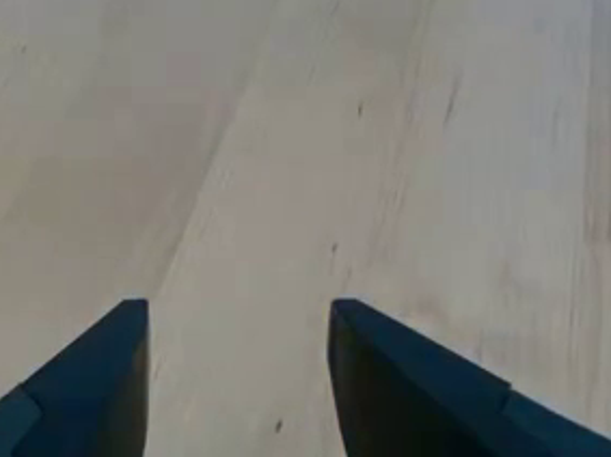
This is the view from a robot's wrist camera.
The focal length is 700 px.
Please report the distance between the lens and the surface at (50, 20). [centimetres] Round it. About 22 centimetres
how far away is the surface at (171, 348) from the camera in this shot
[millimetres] About 163 millimetres
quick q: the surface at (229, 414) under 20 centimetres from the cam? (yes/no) Yes
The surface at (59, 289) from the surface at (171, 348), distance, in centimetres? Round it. About 3 centimetres
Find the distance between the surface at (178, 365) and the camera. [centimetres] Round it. About 16 centimetres
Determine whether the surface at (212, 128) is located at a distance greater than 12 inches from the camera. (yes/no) No
